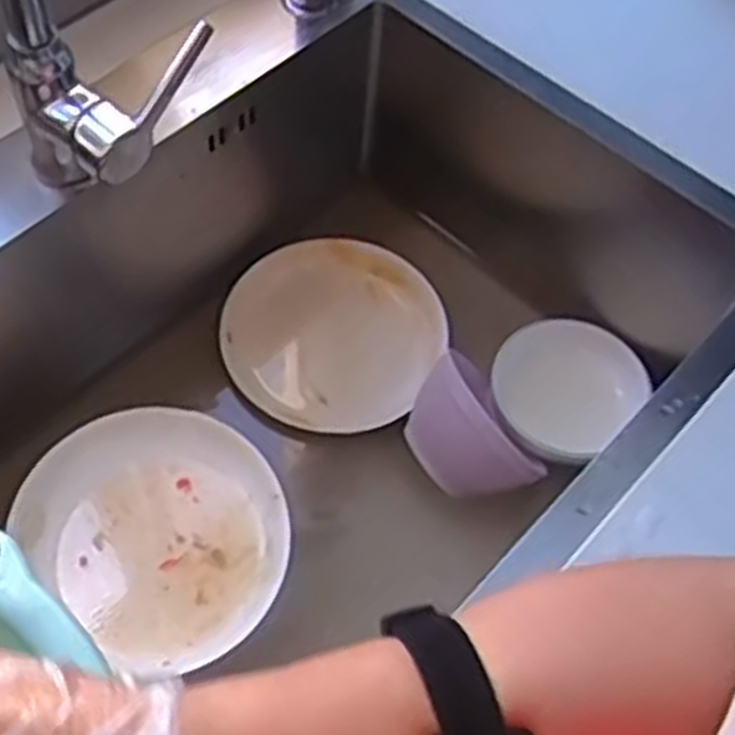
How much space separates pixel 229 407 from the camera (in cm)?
79.9

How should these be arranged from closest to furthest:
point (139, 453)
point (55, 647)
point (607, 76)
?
1. point (55, 647)
2. point (139, 453)
3. point (607, 76)

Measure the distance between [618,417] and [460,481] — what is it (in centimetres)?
14.0

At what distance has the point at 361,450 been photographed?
2.477 ft

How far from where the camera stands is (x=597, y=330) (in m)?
0.802

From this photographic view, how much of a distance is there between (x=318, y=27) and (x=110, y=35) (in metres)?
0.171

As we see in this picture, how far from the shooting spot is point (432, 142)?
0.820m

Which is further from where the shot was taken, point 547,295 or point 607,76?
point 607,76

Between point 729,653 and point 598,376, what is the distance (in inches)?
18.84

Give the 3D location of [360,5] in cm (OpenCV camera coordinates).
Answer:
(-0.6, -28.0, 75.2)

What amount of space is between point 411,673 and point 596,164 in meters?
0.480

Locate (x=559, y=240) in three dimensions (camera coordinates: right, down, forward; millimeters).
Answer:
(154, -102, 795)

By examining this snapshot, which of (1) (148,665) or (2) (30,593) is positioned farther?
(1) (148,665)

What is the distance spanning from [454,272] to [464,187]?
9.0 cm

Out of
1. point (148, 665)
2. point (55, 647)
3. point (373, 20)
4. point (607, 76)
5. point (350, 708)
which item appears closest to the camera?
point (350, 708)

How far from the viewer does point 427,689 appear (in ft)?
1.039

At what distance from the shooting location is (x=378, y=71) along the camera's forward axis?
802mm

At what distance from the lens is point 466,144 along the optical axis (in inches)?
31.28

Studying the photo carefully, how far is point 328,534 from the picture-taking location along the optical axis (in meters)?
0.736

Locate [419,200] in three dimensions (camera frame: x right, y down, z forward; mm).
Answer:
(46, -149, 874)

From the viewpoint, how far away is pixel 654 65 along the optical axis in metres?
1.007

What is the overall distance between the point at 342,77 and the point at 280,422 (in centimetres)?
29.8

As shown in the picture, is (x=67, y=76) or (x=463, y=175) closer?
(x=67, y=76)
